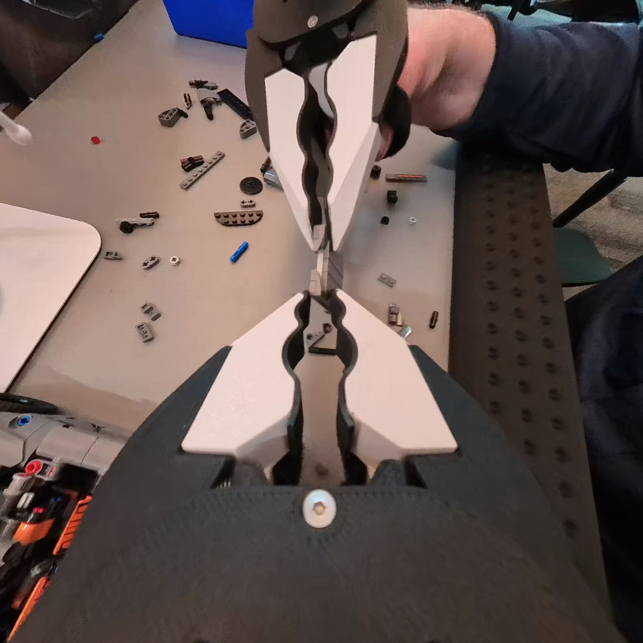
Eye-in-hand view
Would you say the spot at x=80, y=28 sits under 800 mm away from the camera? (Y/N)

Y

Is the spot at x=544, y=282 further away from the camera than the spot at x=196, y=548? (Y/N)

Y

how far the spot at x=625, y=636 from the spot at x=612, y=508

About 124 mm, straight-line.

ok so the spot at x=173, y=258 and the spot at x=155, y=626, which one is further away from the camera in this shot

The spot at x=173, y=258 sits farther back.

